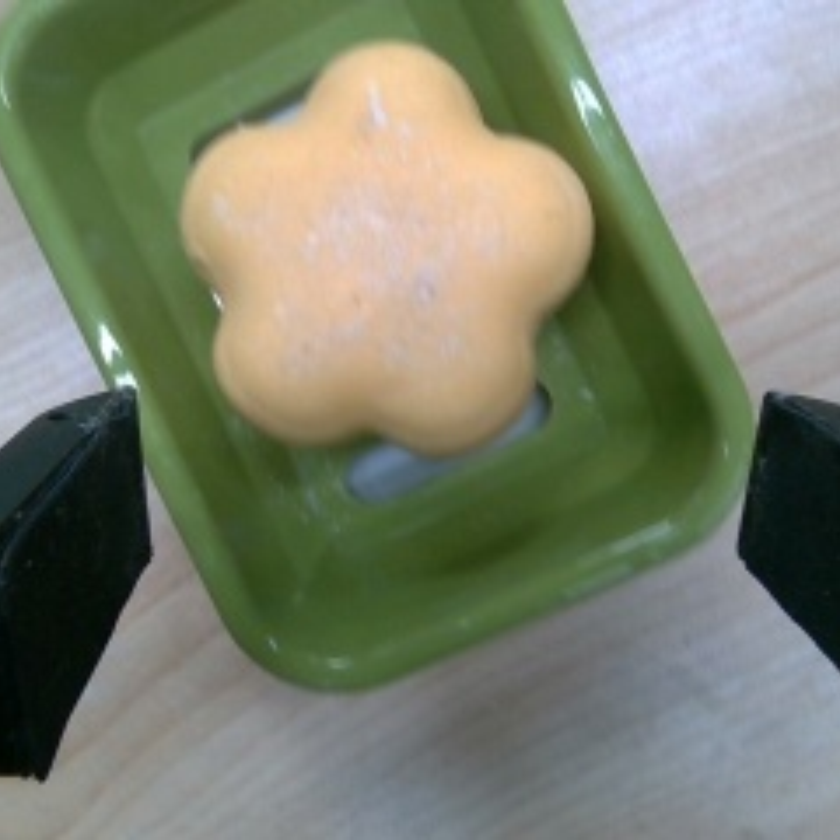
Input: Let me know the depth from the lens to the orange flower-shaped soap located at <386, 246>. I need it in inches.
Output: 4.5 inches
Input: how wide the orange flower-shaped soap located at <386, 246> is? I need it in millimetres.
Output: 64 millimetres
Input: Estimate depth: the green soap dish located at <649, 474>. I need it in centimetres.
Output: 13.6 centimetres
